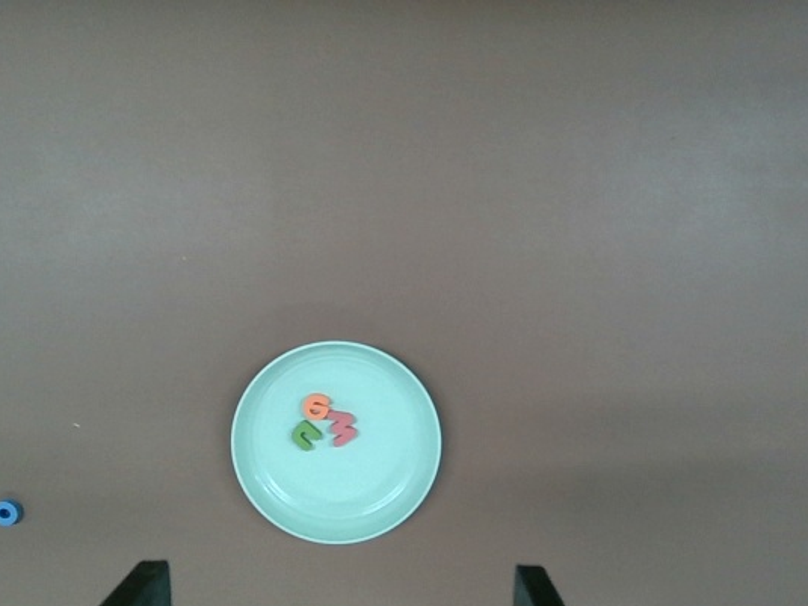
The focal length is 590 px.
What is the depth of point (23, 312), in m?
0.56
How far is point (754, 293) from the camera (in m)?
0.56
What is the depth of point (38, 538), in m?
0.59
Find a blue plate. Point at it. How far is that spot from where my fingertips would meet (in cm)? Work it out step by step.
Where the fingertips would meet: at (347, 578), depth ≈ 16.4 cm
Blue plate: at (349, 491), depth ≈ 58.0 cm
Ahead = object depth − fingertip depth = 58.0 − 16.4 = 41.6 cm
Right of the fingertips ≈ -2.5 cm
Down from the fingertips ≈ 6.6 cm
Distance = √(ahead² + right² + down²) = √(41.6² + (-2.5)² + 6.6²) = 42.2 cm
